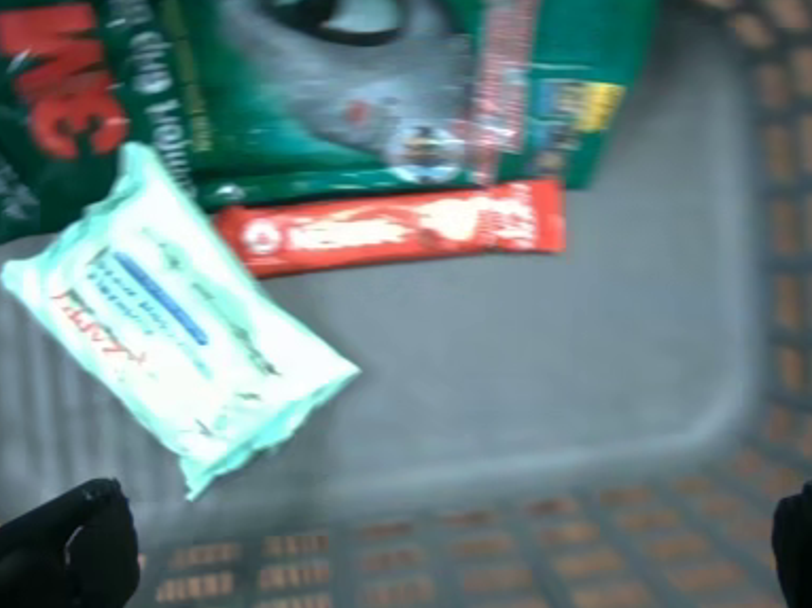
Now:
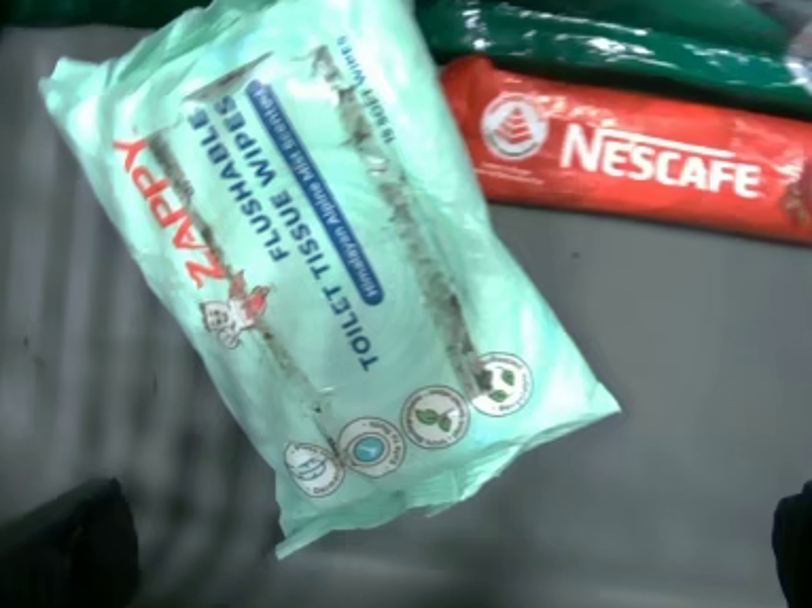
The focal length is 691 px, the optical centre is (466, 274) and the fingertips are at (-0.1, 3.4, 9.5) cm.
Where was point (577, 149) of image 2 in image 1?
[299, 240]
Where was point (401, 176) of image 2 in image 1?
[201, 278]
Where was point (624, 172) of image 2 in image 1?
[327, 245]
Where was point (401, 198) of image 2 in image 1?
[205, 288]
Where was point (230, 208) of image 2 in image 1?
[117, 315]
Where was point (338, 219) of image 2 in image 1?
[175, 306]
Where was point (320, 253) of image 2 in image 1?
[170, 326]
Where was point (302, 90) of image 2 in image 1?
[140, 249]
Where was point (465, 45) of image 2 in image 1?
[227, 200]
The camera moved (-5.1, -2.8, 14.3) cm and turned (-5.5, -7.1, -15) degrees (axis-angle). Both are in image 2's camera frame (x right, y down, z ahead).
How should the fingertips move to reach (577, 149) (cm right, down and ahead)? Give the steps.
Same point in image 1: (299, 240)
Lens distortion: small
Without the rotation = (299, 240) rotated by (5.5, 7.1, 15) degrees = (408, 144)
Shift in x = 408 - 577 = -169 px
Pixels from centre = 408 - 466 = -58 px
Depth = (focal length × move right - pixels from centre × move ahead) / shift = (691 × (-5.1) - (-58) × 14.3) / (-169) = (-3524.1 - (-829.4)) / (-169) = -2694.7 / (-169) = 15.9 cm
Right of the camera = (x - centre x) × depth / focal length = (577 - 466) × 15.9 / 691 = 2.6 cm
Down from the camera = (y - centre y) × depth / focal length = (149 - 274) × 15.9 / 691 = -2.9 cm
From the fingertips = (right, down, depth) - fingertips = (2.6, -2.9, 15.9) - (-0.1, 3.4, 9.5) = (2.7, -6.3, 6.4) cm
Is that point where the fingertips would close? no
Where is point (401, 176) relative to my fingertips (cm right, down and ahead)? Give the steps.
Same point in image 1: (201, 278)
Lens distortion: small
Without the rotation = (201, 278) rotated by (5.5, 7.1, 15) degrees = (309, 157)
Shift in x = 309 - 401 = -92 px
Pixels from centre = 309 - 466 = -157 px
Depth = (focal length × move right - pixels from centre × move ahead) / shift = (691 × (-5.1) - (-157) × 14.3) / (-92) = (-3524.1 - (-2245.1)) / (-92) = -1279 / (-92) = 13.9 cm
Right of the camera = (x - centre x) × depth / focal length = (401 - 466) × 13.9 / 691 = -1.3 cm
Down from the camera = (y - centre y) × depth / focal length = (176 - 274) × 13.9 / 691 = -2.0 cm
From the fingertips = (right, down, depth) - fingertips = (-1.3, -2.0, 13.9) - (-0.1, 3.4, 9.5) = (-1.2, -5.4, 4.4) cm
Is that point where the fingertips would close? no
